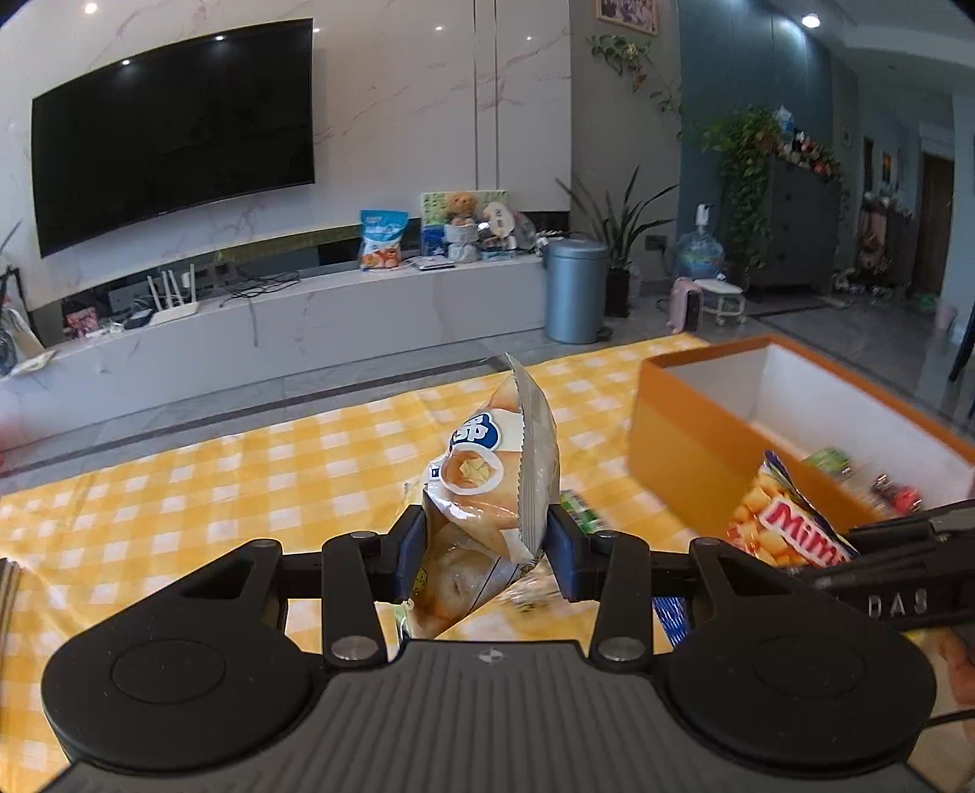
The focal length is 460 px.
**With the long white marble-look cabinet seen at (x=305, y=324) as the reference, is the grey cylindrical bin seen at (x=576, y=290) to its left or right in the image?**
right

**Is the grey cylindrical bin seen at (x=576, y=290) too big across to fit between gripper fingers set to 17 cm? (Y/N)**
Y

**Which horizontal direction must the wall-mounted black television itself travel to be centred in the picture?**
right

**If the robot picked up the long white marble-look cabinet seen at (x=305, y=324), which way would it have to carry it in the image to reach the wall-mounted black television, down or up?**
up

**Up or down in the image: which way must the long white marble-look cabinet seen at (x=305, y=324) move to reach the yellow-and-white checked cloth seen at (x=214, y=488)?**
down

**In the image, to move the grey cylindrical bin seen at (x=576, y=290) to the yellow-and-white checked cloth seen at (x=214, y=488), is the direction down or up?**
down

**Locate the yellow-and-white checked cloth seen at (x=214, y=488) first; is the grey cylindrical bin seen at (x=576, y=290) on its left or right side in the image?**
right

